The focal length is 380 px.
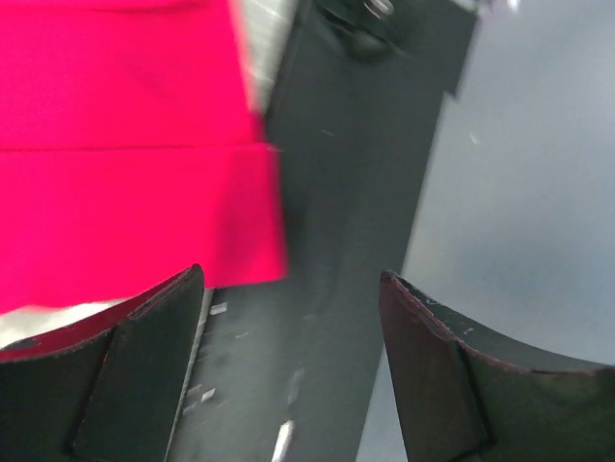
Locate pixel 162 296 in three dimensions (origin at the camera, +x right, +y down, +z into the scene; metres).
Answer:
(-0.042, 0.019, 0.110)

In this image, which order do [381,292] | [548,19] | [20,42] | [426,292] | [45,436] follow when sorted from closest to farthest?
[45,436] < [381,292] < [20,42] < [426,292] < [548,19]

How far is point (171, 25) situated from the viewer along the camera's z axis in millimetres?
220

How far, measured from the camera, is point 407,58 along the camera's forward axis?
25.6 centimetres

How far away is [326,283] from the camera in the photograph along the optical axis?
245 mm

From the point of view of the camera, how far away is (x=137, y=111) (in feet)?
0.713

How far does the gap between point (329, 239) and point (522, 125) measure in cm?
17.0

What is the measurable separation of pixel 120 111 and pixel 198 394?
0.564 ft

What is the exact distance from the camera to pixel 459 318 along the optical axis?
96 millimetres

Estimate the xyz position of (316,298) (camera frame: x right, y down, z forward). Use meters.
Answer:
(0.006, 0.043, 0.243)

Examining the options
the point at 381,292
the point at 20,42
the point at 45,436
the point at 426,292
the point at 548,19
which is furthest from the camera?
the point at 548,19

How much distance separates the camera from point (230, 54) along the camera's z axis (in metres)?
0.228

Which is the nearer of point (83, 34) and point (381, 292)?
point (381, 292)

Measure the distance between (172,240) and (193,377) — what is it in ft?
0.274

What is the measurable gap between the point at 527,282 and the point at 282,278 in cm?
18.6

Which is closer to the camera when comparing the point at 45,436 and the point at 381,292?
the point at 45,436

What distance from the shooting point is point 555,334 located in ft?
0.953

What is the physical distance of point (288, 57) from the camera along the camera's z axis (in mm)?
238

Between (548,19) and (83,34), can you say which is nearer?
(83,34)

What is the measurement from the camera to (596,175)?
0.972 feet

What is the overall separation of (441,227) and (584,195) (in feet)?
0.421

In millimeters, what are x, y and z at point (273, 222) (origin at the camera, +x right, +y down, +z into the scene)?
(-20, -5, 233)

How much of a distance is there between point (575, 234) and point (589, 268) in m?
0.030
